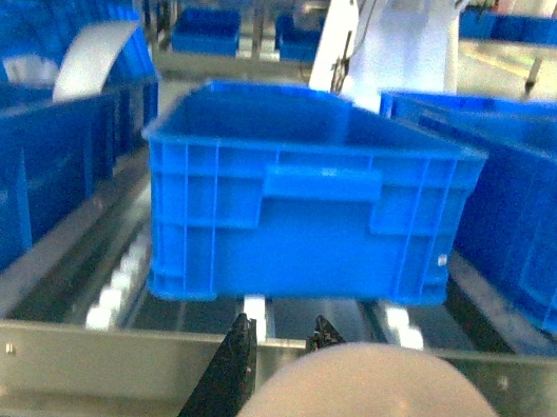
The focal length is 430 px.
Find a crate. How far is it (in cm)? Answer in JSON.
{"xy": [291, 192], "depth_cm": 37.2}
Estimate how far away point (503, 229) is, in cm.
47.4
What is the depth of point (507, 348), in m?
0.38
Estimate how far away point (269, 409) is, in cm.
6.9
